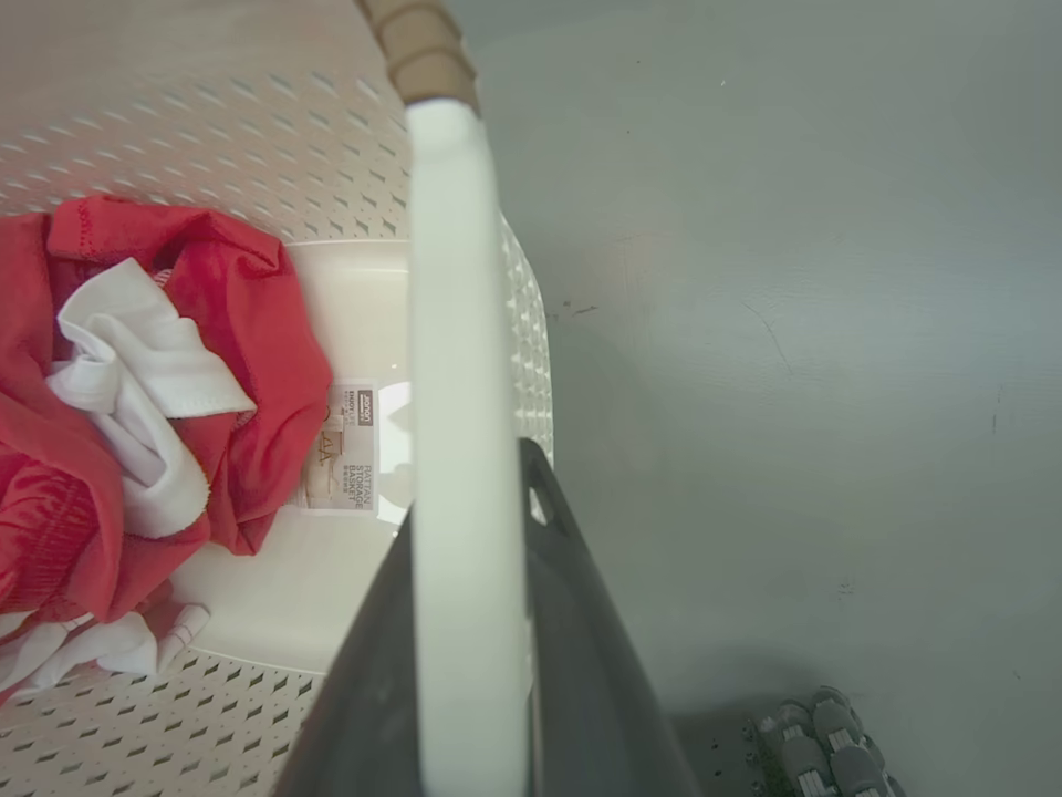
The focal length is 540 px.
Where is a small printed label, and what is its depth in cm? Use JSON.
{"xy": [335, 490], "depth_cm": 23.8}
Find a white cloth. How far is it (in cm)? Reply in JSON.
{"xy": [143, 378], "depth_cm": 17.6}
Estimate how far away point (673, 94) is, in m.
0.316
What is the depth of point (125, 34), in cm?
12.6
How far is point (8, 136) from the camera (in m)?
0.162
